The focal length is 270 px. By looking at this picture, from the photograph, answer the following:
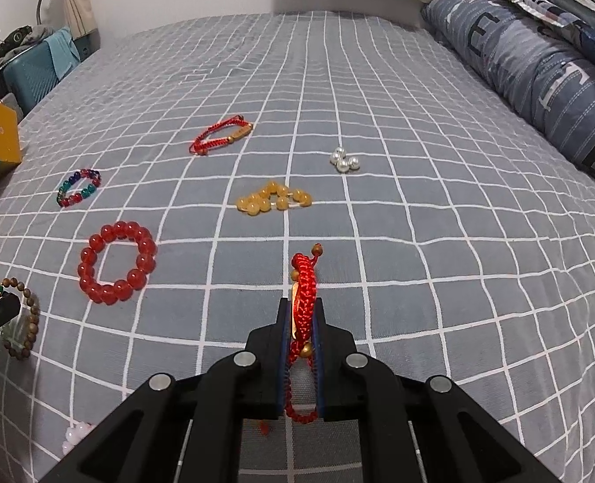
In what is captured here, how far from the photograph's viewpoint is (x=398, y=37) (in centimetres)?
65.4

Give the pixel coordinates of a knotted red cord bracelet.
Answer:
(305, 283)

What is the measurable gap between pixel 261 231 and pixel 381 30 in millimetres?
907

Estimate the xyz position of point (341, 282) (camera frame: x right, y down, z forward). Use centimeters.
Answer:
(2.8, 2.6, 17.0)

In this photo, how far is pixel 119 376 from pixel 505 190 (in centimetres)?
38.7

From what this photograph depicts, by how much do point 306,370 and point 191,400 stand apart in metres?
0.09

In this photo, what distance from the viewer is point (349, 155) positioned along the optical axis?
0.846 feet

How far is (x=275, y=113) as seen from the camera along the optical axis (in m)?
0.33

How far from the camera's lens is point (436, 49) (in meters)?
0.64

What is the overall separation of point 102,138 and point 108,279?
271mm

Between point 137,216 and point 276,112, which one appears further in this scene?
point 276,112

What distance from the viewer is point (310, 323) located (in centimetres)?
10.6

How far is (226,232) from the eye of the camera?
0.19 m

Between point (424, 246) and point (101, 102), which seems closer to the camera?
point (424, 246)

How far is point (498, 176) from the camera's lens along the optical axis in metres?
0.25

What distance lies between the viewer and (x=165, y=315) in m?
0.15

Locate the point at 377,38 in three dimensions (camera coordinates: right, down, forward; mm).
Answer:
(243, -630, 641)
